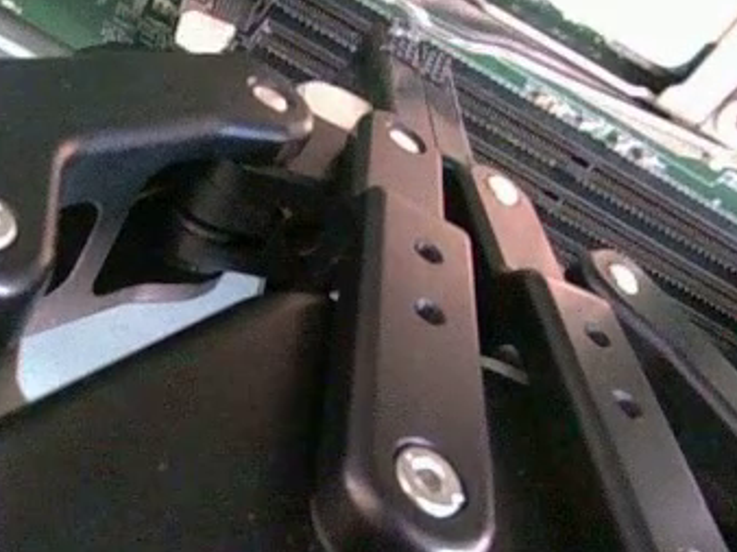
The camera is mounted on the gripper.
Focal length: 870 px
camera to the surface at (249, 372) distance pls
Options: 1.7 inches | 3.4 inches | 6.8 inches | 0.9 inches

3.4 inches

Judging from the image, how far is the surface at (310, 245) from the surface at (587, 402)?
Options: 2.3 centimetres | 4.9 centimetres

4.9 centimetres

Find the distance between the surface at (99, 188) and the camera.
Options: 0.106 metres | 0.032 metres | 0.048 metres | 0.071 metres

0.106 metres

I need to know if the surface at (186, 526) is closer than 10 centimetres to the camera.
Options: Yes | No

Yes

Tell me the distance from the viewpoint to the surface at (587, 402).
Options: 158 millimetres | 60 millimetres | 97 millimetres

97 millimetres

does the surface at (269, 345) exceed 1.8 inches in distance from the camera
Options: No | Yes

Yes

